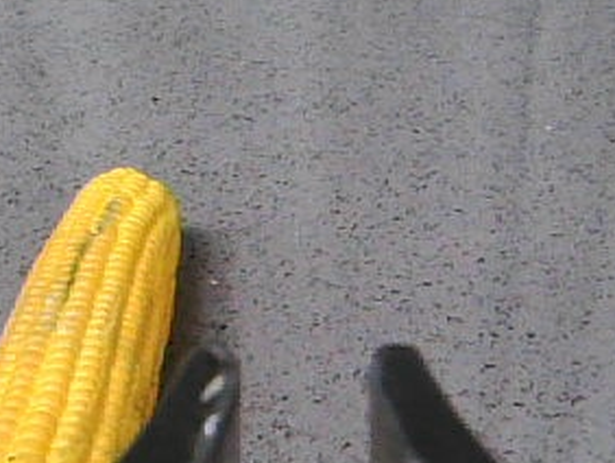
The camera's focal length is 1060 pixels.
Question: Estimate how far the spot at (387, 42) lies from the spot at (182, 145) in the physical scene. I need it in centimetres. Roughly is fine. Return JSON.
Answer: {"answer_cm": 13}

Question: Does the spot at (182, 145) sit beyond the 20cm mark from the camera? Return JSON.
Answer: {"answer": true}

Question: Can you tell how far the spot at (42, 75) is from the camera? I need it in centimetres. Roughly is fine. Return JSON.
Answer: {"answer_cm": 50}

Question: Please estimate how far the spot at (465, 127) lies from the spot at (365, 51). I need it in centimetres. Roughly is fine. Return JSON.
Answer: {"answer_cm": 8}

Question: Report the depth value at the spot at (465, 127). I need it in centimetres. Roughly is fine. Return JSON.
Answer: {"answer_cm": 46}

Question: How far is the spot at (42, 75) away from the spot at (3, 175)? I need it in centimetres. Roughly is fine. Return JSON.
Answer: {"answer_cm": 8}

Question: Tell me the distance from the viewpoint to the spot at (3, 175). I need it in centimetres. Roughly is fine. Return JSON.
Answer: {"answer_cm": 44}

